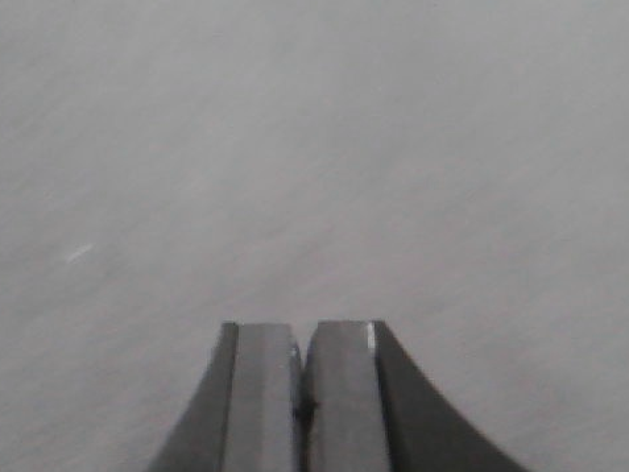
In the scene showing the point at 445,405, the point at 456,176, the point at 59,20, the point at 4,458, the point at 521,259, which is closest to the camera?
the point at 445,405

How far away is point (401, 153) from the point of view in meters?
0.40

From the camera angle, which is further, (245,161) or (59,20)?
(59,20)

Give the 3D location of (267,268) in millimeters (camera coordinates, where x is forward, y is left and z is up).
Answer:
(333, 24, -16)

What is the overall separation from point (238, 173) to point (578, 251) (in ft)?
0.63

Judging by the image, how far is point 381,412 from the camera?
93mm

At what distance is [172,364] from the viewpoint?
11.60 inches

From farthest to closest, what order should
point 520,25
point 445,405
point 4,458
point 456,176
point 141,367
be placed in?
point 520,25 → point 456,176 → point 141,367 → point 4,458 → point 445,405

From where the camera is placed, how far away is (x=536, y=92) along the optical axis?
0.45m

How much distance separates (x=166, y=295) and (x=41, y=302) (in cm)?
5.8

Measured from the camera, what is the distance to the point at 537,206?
381 mm

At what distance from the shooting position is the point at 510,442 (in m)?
0.29

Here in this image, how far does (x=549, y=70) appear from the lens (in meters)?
0.47

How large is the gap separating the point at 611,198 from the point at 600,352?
11.1cm

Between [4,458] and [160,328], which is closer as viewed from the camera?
[4,458]

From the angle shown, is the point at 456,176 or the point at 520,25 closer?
the point at 456,176

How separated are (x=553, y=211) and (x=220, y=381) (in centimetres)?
32.1

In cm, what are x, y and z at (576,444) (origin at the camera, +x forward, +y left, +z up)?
(29.0, -11.1, -8.8)

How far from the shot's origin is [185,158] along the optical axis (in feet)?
1.24

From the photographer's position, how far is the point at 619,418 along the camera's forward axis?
0.985ft

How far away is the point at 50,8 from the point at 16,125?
5.03 inches

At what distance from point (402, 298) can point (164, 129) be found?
178 mm

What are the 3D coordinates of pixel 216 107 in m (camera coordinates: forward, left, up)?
(0.410, 0.062, 0.082)
